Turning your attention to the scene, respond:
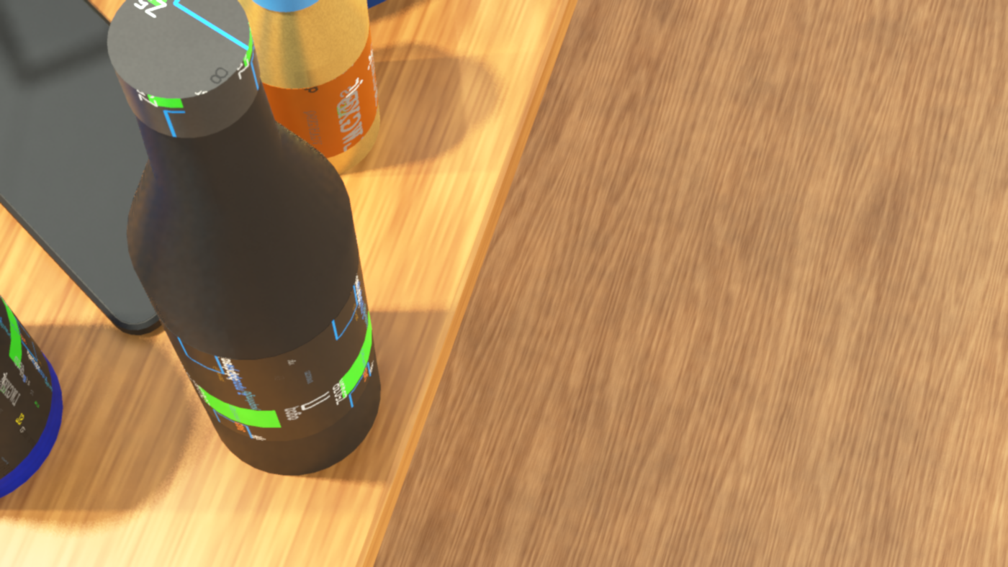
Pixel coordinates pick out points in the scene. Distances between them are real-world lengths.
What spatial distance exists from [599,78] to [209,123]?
116.2 cm

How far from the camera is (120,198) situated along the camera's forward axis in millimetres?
557

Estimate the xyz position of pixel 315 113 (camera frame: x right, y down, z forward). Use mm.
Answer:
(-64, -58, 527)

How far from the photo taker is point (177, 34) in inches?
12.83

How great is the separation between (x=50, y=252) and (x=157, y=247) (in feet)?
0.584

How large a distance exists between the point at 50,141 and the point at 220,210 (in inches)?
8.81

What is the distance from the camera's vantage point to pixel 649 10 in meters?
1.504

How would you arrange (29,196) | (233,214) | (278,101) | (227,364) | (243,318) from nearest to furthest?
(233,214) < (243,318) < (227,364) < (278,101) < (29,196)

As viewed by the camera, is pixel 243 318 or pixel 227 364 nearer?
pixel 243 318

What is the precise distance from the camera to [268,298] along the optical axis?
39.4cm

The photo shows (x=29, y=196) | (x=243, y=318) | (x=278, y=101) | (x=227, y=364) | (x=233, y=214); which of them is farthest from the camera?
(x=29, y=196)

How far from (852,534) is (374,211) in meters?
0.847

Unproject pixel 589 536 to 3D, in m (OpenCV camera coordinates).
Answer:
(0.072, 0.213, 1.299)

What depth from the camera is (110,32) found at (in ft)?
1.069

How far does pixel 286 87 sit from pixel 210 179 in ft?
0.529

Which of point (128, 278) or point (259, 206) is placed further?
point (128, 278)

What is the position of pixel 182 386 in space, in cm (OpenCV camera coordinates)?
(-11.2, 3.6, 53.9)

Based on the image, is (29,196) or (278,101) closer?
(278,101)

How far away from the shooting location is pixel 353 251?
0.418 meters

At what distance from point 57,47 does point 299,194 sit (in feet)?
0.784

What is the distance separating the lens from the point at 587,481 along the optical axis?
4.322 ft

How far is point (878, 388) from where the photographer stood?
4.447 feet

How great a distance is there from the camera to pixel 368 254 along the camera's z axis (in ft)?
1.836
